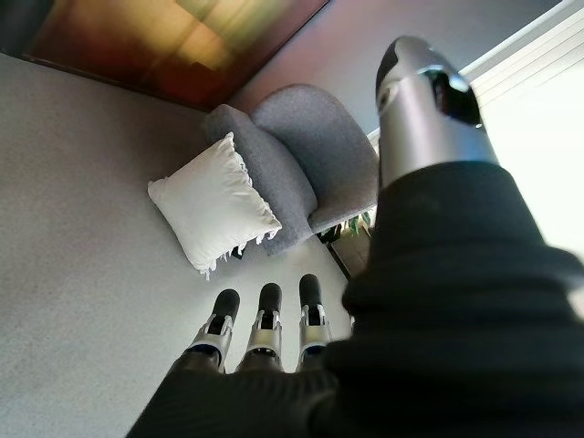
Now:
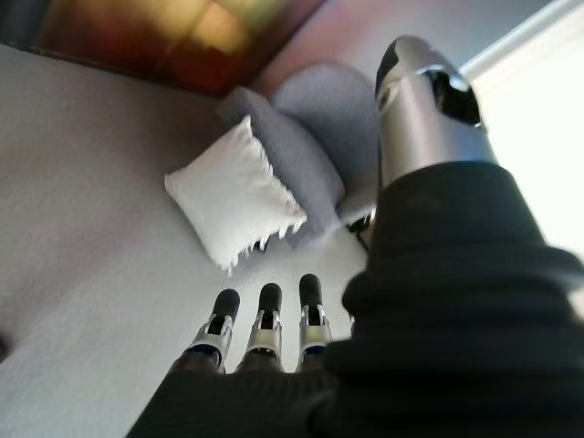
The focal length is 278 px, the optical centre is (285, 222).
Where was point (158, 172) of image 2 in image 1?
[142, 180]
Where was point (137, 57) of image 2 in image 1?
[124, 69]
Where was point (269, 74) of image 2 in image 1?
[249, 92]
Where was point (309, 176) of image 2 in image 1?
[285, 189]
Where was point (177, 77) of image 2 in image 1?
[161, 88]
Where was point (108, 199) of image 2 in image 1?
[95, 203]
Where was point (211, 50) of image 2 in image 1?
[195, 66]
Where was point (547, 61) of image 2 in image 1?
[494, 96]
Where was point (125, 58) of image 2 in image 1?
[113, 69]
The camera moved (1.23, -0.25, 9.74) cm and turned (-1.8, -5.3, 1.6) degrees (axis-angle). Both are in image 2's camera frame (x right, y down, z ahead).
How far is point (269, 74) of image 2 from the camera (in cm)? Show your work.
Same point in image 1: (249, 92)
Lens distortion: small
With the camera's turn undone = (249, 92) rotated by (1.8, 5.3, -1.6) degrees = (271, 83)
Parallax in y = 83 − 74 = 9 px, too small to triangulate
Depth ≈ 174.1 cm
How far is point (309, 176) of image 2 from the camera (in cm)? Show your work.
Same point in image 1: (285, 189)
Lens distortion: small
With the camera's turn undone = (285, 189) rotated by (1.8, 5.3, -1.6) degrees = (310, 180)
Parallax in y = 180 − 176 = 4 px, too small to triangulate
Depth ≈ 104.3 cm
